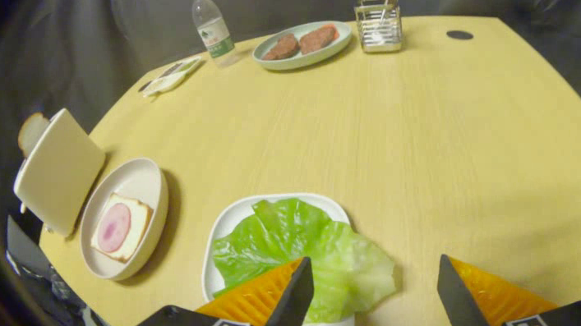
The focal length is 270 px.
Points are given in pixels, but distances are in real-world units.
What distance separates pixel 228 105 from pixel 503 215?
1.468ft

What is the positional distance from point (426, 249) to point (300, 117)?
25.9 centimetres

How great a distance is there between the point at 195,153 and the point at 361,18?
14.94 inches

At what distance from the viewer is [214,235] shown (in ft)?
0.857

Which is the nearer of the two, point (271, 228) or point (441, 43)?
point (271, 228)

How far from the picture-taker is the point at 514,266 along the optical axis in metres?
0.148

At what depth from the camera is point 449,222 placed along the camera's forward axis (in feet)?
0.661

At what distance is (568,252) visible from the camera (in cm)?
12.6

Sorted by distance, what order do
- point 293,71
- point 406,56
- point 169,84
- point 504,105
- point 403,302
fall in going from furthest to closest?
point 169,84, point 293,71, point 406,56, point 504,105, point 403,302

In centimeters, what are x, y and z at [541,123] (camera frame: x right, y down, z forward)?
(30.1, -5.9, 22.2)

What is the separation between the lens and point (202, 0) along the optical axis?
48.1cm

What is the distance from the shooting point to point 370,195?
0.252 meters

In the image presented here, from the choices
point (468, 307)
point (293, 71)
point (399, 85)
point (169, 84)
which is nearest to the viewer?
point (468, 307)

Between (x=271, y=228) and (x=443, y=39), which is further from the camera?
(x=443, y=39)

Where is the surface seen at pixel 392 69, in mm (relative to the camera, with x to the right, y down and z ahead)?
(157, -178, 392)

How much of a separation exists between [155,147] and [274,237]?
0.340 m

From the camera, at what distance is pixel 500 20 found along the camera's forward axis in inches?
18.65

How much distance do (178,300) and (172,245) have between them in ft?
0.247

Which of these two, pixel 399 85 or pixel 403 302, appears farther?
pixel 399 85

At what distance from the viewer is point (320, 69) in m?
0.461

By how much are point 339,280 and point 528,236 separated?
6.75 inches

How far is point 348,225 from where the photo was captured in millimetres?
216

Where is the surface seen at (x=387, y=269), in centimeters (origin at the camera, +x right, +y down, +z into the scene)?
(6.9, 9.6, 18.4)
